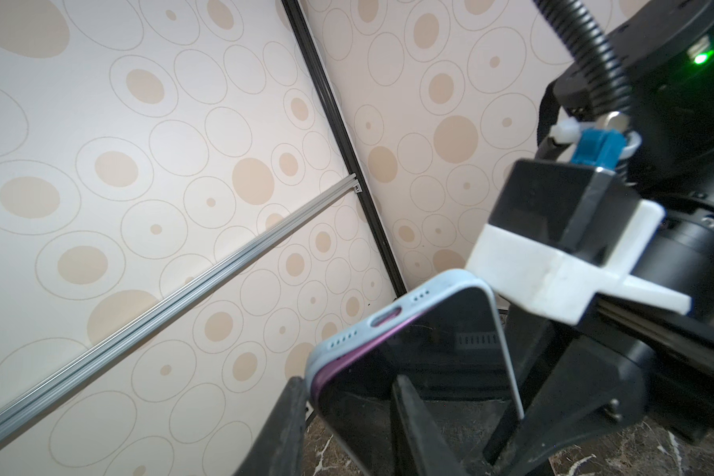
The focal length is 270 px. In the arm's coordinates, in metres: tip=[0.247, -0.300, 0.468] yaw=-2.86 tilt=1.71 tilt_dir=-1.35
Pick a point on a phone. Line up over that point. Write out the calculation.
Phone: pixel (434, 338)
Going straight down, the gripper lands at: (345, 392)
Error right in the image ≈ 0.035 m
Error up in the image ≈ 0.002 m
Image right, in the arm's axes = (cos(yaw), sin(yaw)) = (cos(-2.86), sin(-2.86)) = (-0.961, -0.278)
Image up, in the arm's axes = (-sin(yaw), cos(yaw)) = (0.278, -0.961)
Move = error right × image right + error up × image up = 0.035 × (-0.961, -0.278) + 0.002 × (0.278, -0.961) = (-0.033, -0.012) m
New position = tip + move = (0.247, -0.300) + (-0.033, -0.012) = (0.214, -0.312) m
Distance to move = √((-0.033)² + (-0.012)²) = 0.035 m
Lined up already (within 0.02 m)? 0.035 ≥ 0.02, so no
